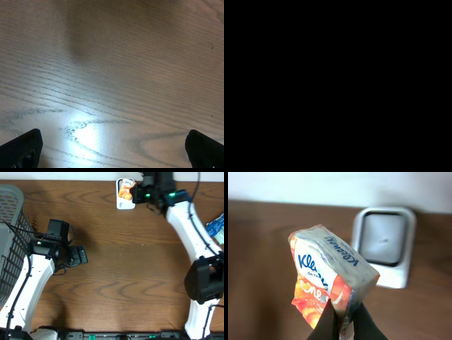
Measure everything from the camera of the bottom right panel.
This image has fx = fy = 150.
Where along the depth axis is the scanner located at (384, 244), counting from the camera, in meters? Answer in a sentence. Measured from the camera, the scanner located at (384, 244) is 0.228 meters away.
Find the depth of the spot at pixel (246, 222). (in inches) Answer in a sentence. The distance between the lens and the spot at pixel (246, 222) is 19.1 inches.
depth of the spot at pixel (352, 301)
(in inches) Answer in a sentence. Seen from the camera, the spot at pixel (352, 301) lies at a depth of 2.9 inches.
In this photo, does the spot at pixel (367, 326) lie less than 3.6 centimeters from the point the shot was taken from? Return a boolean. False
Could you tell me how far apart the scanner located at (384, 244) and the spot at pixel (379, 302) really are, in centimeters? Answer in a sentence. In the real scene, the scanner located at (384, 244) and the spot at pixel (379, 302) are separated by 11.6 centimeters, point to point.
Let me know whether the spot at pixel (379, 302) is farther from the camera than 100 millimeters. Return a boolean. True
